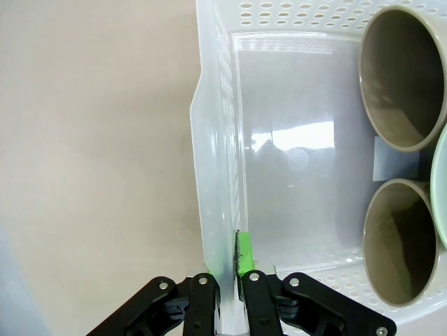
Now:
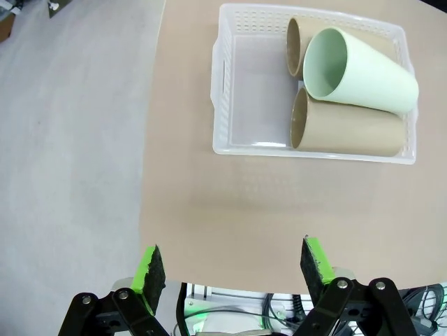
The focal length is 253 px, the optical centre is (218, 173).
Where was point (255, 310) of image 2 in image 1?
out of view
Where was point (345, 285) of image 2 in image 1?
on the gripper
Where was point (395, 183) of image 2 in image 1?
hidden
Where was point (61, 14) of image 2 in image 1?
out of view
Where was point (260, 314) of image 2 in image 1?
out of view
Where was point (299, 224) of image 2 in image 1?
out of view
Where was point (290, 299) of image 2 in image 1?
out of view
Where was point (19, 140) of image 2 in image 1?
out of view
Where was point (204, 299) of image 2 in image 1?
out of view
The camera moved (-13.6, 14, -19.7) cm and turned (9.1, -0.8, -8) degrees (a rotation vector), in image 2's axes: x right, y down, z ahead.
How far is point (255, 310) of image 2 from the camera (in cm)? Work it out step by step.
Match in image 1: out of view, so can't triangulate
Depth ≈ 52.8 cm
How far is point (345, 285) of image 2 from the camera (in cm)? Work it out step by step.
Match in image 1: it moves with the camera, so can't triangulate
Depth ≈ 10.5 cm
